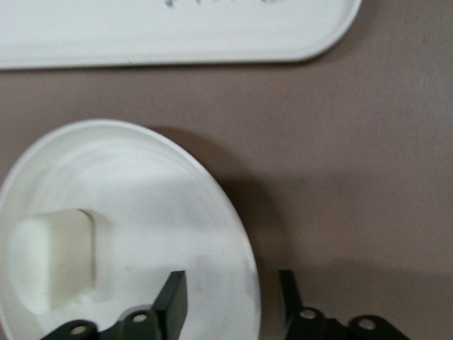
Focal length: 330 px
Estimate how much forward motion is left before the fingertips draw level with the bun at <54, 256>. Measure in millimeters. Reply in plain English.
The bun at <54, 256> lies ahead of the gripper tips, along the gripper axis, by 23 mm.
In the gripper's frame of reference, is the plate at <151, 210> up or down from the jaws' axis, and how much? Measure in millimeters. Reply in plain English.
The up/down move of the end effector in its own frame that lines it up with the plate at <151, 210> is 31 mm up.
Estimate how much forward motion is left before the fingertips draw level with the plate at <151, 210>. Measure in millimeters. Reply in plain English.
The plate at <151, 210> lies ahead of the gripper tips, along the gripper axis, by 37 mm.
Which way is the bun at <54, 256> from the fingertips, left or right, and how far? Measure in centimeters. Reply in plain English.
With respect to the gripper tips, the lateral displacement of the bun at <54, 256> is 10.3 cm to the left.
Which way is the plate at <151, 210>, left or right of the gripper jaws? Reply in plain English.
Relative to the gripper, the plate at <151, 210> is on the left.
